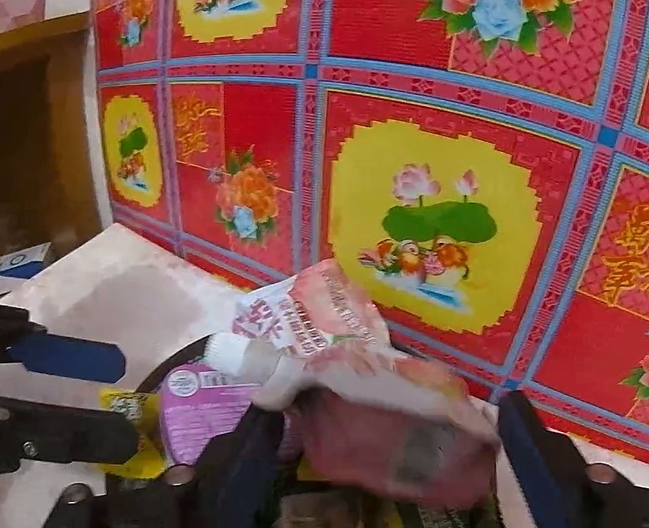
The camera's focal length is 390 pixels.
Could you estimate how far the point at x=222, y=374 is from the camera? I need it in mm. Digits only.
152
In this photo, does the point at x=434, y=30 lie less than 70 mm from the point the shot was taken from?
No
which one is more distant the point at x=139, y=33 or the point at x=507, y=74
point at x=139, y=33
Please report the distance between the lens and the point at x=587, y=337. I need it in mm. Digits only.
159
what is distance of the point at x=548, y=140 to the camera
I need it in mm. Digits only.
137
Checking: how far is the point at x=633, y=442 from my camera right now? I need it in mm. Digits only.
158
